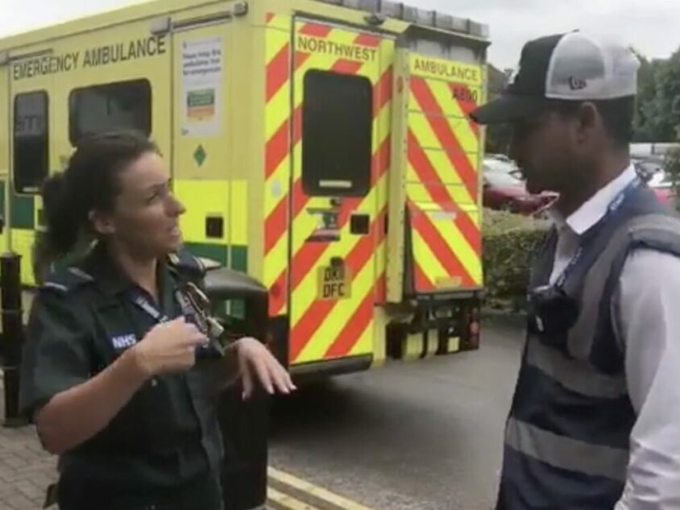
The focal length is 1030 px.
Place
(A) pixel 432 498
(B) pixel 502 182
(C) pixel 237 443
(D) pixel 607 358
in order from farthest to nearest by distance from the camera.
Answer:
(B) pixel 502 182
(A) pixel 432 498
(C) pixel 237 443
(D) pixel 607 358

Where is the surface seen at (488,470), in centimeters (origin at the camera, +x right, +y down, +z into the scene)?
(91, 132, 627)

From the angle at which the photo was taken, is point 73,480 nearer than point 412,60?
Yes

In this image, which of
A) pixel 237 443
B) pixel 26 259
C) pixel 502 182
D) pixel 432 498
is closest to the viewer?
pixel 237 443

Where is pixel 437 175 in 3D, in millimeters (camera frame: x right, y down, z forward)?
(701, -576, 7393)

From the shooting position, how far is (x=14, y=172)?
907 cm

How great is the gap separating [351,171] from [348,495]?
229 cm

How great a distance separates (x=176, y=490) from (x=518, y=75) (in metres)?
1.20

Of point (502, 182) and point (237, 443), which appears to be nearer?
point (237, 443)

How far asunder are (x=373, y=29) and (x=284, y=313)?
2052 millimetres

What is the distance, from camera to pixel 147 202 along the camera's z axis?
2392 mm

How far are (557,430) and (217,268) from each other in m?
2.72

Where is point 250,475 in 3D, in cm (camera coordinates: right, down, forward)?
(-38, 94, 437)

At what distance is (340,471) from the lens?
6.31 m

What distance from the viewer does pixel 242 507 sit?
439 cm

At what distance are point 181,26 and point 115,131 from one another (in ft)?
14.8

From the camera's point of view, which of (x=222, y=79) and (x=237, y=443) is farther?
(x=222, y=79)

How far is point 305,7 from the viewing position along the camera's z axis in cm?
659

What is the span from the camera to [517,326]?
11501 mm

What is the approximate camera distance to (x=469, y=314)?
7.66 m

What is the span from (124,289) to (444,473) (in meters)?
4.24

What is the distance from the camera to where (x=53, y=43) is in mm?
8267

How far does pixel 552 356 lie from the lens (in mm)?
1958
